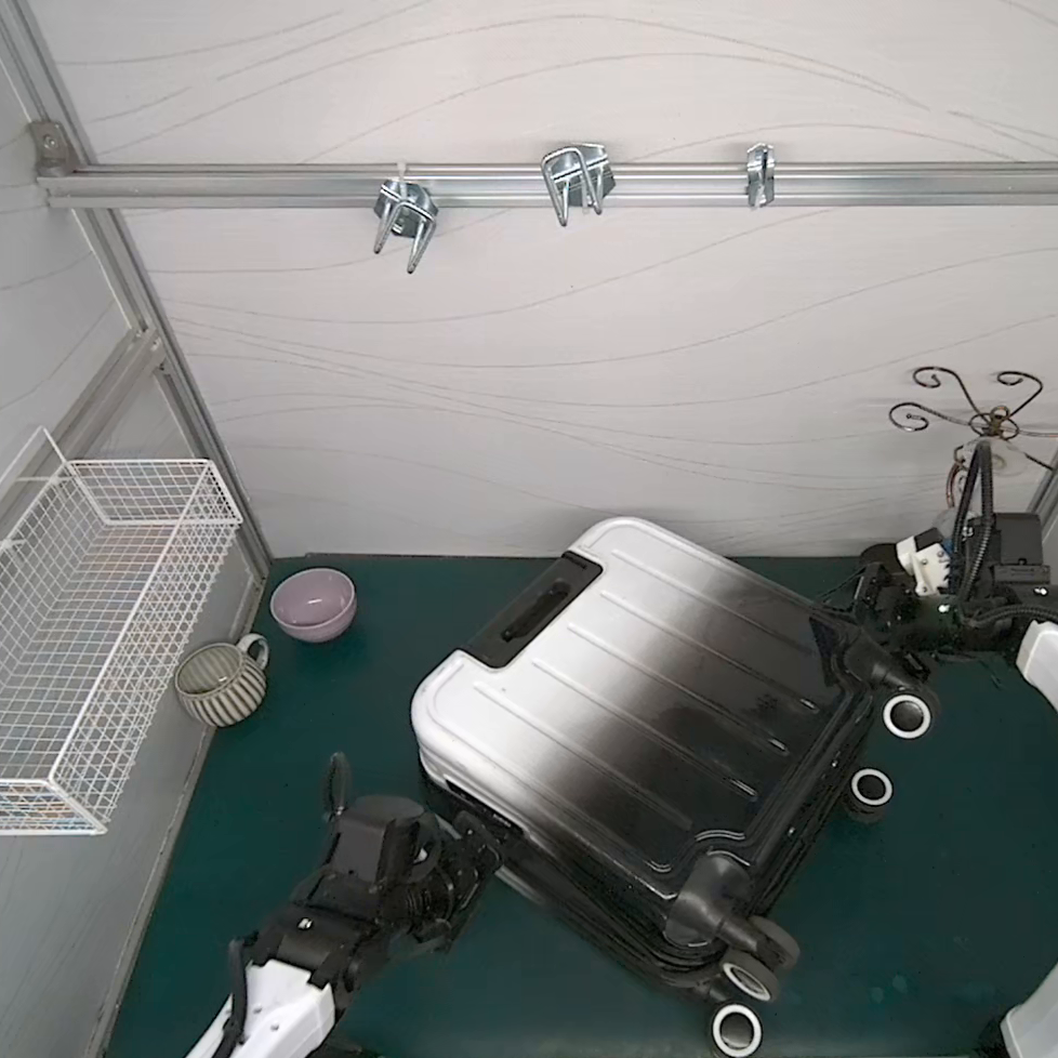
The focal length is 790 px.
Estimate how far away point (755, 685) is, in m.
0.813
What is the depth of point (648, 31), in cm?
74.4
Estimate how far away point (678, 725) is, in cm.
78.6
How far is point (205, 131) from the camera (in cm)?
81.0
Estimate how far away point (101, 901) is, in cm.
86.7
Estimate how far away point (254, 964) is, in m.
0.560
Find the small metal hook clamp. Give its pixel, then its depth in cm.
(761, 186), 79.6 cm
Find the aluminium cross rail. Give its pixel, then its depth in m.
(58, 185), 0.784 m
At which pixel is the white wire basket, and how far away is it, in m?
(16, 684), 0.696 m
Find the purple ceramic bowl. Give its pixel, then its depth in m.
(313, 604), 1.142 m
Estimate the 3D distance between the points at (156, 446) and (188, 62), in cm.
42.0
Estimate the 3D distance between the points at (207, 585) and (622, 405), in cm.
58.8
